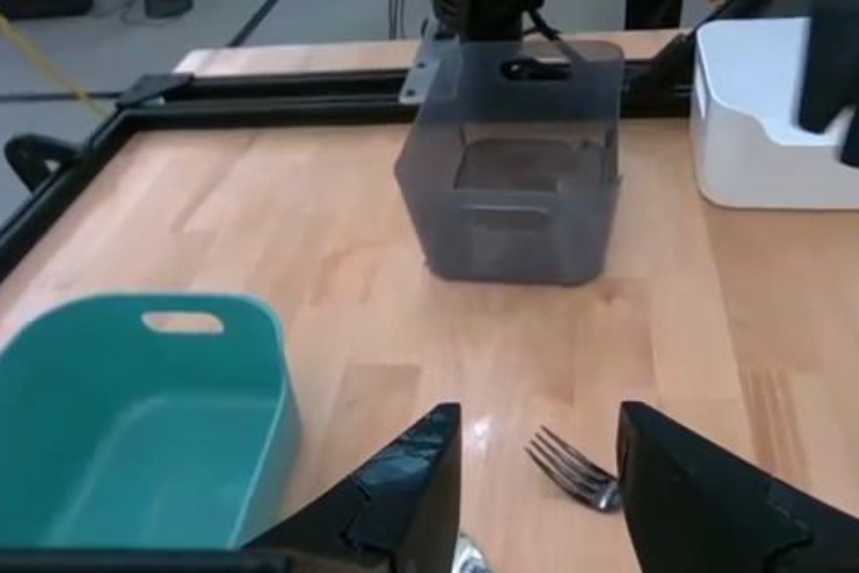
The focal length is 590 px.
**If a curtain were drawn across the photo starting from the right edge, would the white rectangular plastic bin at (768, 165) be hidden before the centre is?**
Yes

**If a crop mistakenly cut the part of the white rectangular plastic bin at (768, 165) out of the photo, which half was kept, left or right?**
Left

